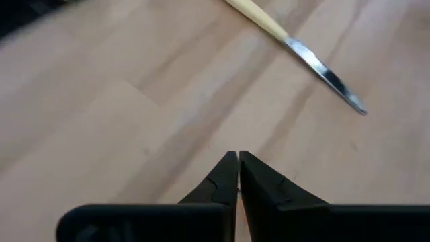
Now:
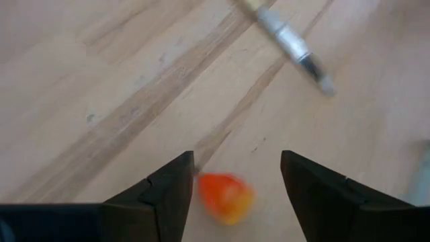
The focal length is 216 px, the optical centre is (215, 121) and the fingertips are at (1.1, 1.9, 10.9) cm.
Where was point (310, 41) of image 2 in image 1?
[336, 64]
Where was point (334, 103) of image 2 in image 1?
[368, 122]
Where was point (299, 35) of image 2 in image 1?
[326, 59]
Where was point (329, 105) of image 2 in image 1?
[364, 125]
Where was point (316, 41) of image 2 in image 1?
[343, 63]
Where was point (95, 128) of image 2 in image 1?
[151, 159]
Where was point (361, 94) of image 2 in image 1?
[396, 110]
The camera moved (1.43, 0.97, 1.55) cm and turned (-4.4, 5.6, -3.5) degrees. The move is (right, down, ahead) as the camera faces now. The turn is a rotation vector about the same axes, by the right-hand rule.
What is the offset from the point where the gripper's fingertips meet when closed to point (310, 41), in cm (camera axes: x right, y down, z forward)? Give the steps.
In image 1: (336, 64)
Lens distortion: small
Corrected for the turn = (336, 64) rotated by (4.4, -5.6, 3.5) degrees = (315, 56)
Disparity in y = 56 - 41 = 15 px
Pixels from centre = 56 - 121 = -65 px
Depth = (focal length · move down - pixels from centre · move ahead) / disparity = (216 · 0.97 - (-65) · 1.55) / 15 = (209.52 - (-100.75)) / 15 = 310.27 / 15 = 20.7 cm
Right of the camera = (x - centre x) · depth / focal length = (310 - 215) · 20.7 / 216 = 9.1 cm
Down from the camera = (y - centre y) · depth / focal length = (41 - 121) · 20.7 / 216 = -7.7 cm
From the fingertips = (right, down, depth) - fingertips = (9.1, -7.7, 20.7) - (1.1, 1.9, 10.9) = (8.0, -9.6, 9.8) cm
Would closing now pinch that exact spot? no
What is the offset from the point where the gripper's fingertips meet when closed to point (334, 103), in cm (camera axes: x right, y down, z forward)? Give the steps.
In image 1: (368, 122)
Lens distortion: small, but there's too little parallax to triangulate reliably
Estimated depth ≈ 19.8 cm
Right of the camera = (x - centre x) · depth / focal length = (334 - 215) · 19.8 / 216 = 10.9 cm
Down from the camera = (y - centre y) · depth / focal length = (103 - 121) · 19.8 / 216 = -1.7 cm
From the fingertips = (right, down, depth) - fingertips = (10.9, -1.7, 19.8) - (1.1, 1.9, 10.9) = (9.8, -3.6, 8.9) cm
Would closing now pinch that exact spot? no
